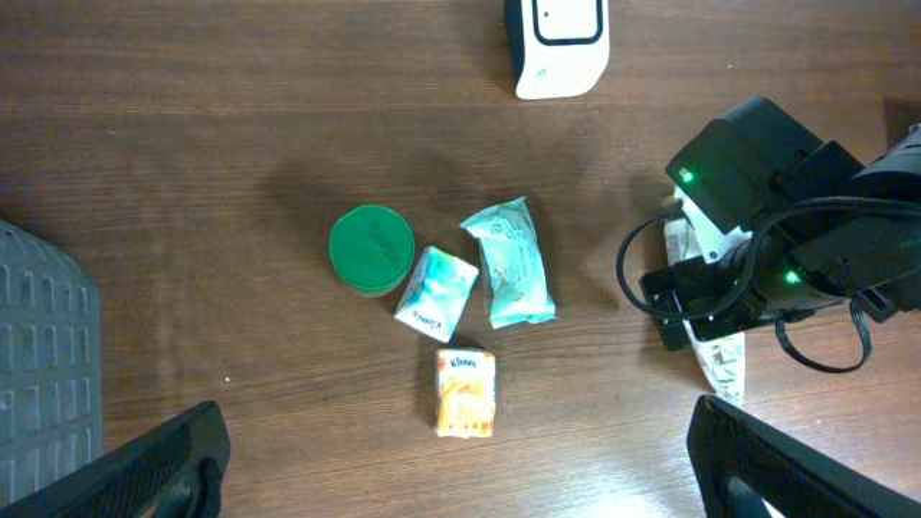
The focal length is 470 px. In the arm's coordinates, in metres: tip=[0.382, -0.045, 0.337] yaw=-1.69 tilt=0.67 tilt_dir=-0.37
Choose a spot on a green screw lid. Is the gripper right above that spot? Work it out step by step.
Green screw lid: at (371, 243)
Spot straight below the gripper: (390, 366)
Error right in the image ≈ -0.021 m
Error up in the image ≈ 0.096 m
Image right, in the arm's axes = (cos(yaw), sin(yaw)) = (cos(-1.69), sin(-1.69)) = (-0.119, -0.993)
Image up, in the arm's axes = (-sin(yaw), cos(yaw)) = (0.993, -0.119)
Move = error right × image right + error up × image up = -0.021 × (-0.119, -0.993) + 0.096 × (0.993, -0.119) = (0.098, 0.009) m
New position = tip + move = (0.382, -0.045) + (0.098, 0.009) = (0.480, -0.036) m
Distance to move = √(0.098² + 0.009²) = 0.098 m
Lined up (within 0.02 m)? 0.098 ≥ 0.02, so no
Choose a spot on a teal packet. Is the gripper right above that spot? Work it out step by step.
Teal packet: at (500, 225)
Spot straight below the gripper: (390, 366)
Error right in the image ≈ 0.092 m
Error up in the image ≈ 0.128 m
Image right, in the arm's axes = (cos(yaw), sin(yaw)) = (cos(-1.69), sin(-1.69)) = (-0.119, -0.993)
Image up, in the arm's axes = (-sin(yaw), cos(yaw)) = (0.993, -0.119)
Move = error right × image right + error up × image up = 0.092 × (-0.119, -0.993) + 0.128 × (0.993, -0.119) = (0.116, -0.107) m
New position = tip + move = (0.382, -0.045) + (0.116, -0.107) = (0.498, -0.152) m
Distance to move = √(0.116² + (-0.107)²) = 0.158 m
Lined up (within 0.02 m)? 0.158 ≥ 0.02, so no
